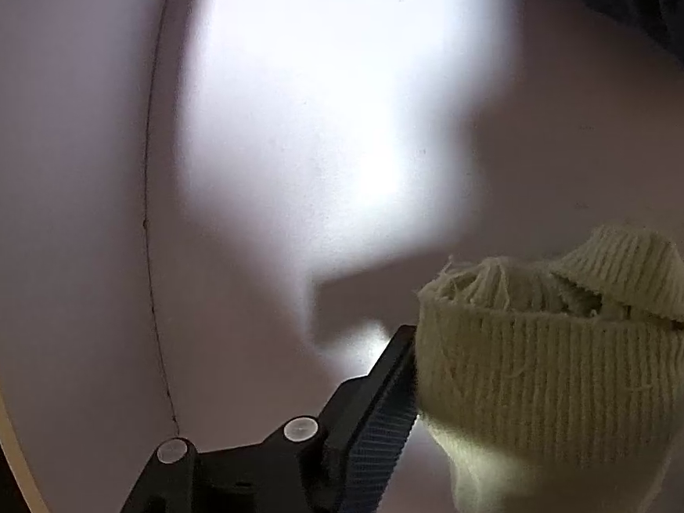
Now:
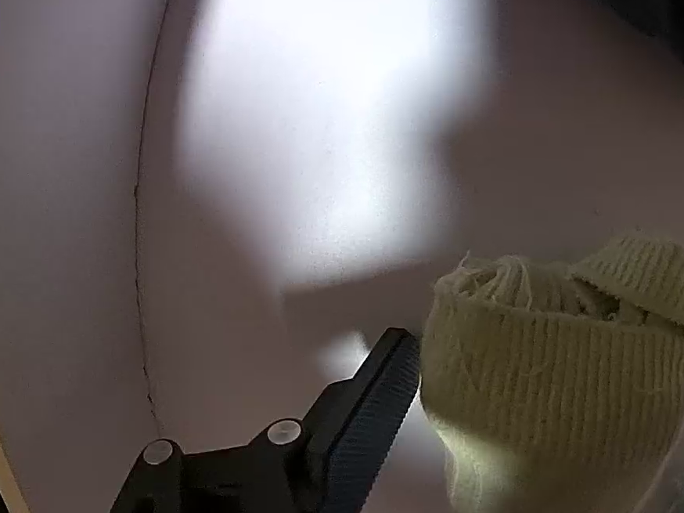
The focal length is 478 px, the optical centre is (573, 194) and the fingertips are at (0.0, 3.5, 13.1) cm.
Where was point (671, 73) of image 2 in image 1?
[655, 57]
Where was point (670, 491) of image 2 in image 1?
out of view
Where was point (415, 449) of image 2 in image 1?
[423, 449]
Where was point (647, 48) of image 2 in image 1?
[625, 35]
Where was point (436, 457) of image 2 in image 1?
[444, 457]
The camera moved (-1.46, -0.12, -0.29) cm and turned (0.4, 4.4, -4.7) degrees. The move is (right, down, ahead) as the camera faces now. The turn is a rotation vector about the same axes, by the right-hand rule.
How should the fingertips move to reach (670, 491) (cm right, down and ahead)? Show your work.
Match in image 1: out of view, so can't triangulate
Depth ≈ 15.7 cm
Right of the camera ≈ 3.8 cm
Down from the camera ≈ 11.5 cm
Offset = (right, down, depth) - fingertips = (3.8, 11.5, 15.7) - (0.0, 3.5, 13.1) = (3.8, 8.0, 2.6) cm
Between the fingers? no
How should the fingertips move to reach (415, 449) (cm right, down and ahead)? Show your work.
Match in image 1: (423, 449)
Lens distortion: noticeable, but triangulation still works here
Corrected for the turn = (423, 449) rotated by (-0.4, -4.4, 4.7) degrees = (359, 446)
Disparity in x = 359 - 415 = -56 px
Pixels from centre = 359 - 573 = -214 px
Depth = (focal length · move right - pixels from centre · move ahead) / disparity = (478 · (-1.46) - (-214) · (-0.29)) / (-56) = (-697.88 - 62.06) / (-56) = -759.94 / (-56) = 13.6 cm
Right of the camera ≈ -5.2 cm
Down from the camera ≈ 8.5 cm
Offset = (right, down, depth) - fingertips = (-5.2, 8.5, 13.6) - (0.0, 3.5, 13.1) = (-5.2, 5.0, 0.5) cm
Between the fingers? no
